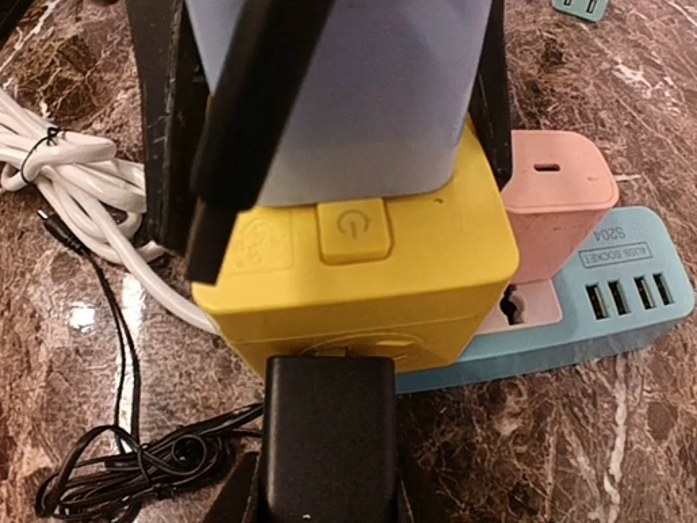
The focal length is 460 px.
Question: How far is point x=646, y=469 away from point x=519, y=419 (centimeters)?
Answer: 5.8 centimeters

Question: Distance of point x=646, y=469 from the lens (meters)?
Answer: 0.139 meters

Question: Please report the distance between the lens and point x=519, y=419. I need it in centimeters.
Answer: 15.2 centimeters

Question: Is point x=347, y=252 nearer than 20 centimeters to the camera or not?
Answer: yes

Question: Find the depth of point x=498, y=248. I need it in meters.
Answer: 0.080 meters

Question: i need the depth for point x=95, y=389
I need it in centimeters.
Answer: 15.4 centimeters

